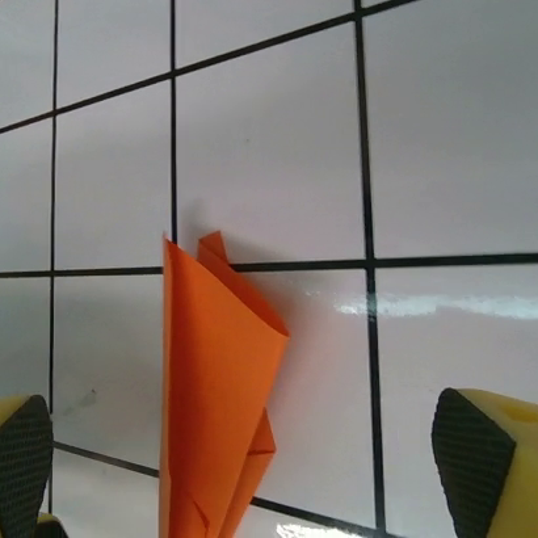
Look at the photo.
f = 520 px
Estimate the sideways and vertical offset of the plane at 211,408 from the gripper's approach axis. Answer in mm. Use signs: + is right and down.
-10, 93

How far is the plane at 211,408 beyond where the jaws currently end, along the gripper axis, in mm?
94

